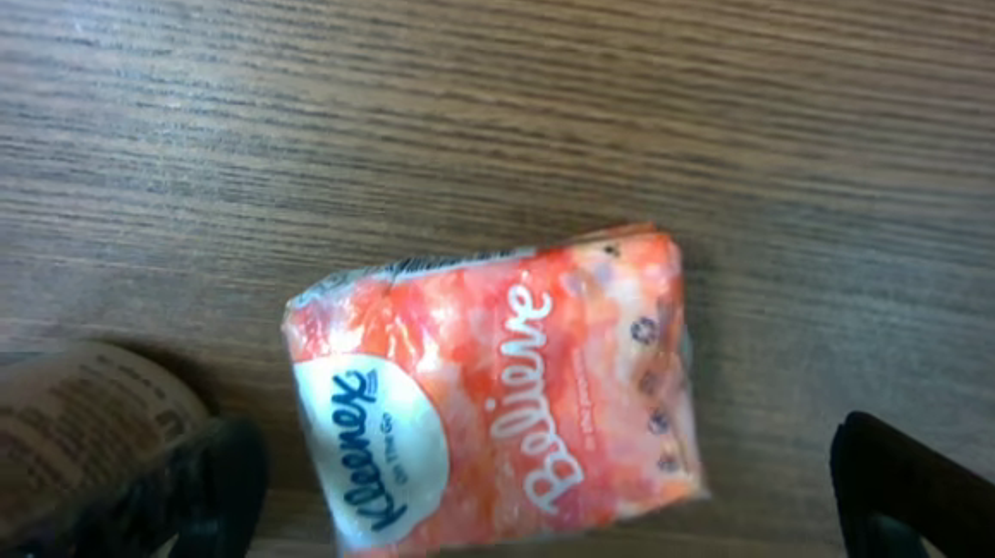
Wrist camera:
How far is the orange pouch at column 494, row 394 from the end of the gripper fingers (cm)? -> About 1.3cm from the orange pouch at column 494, row 394.
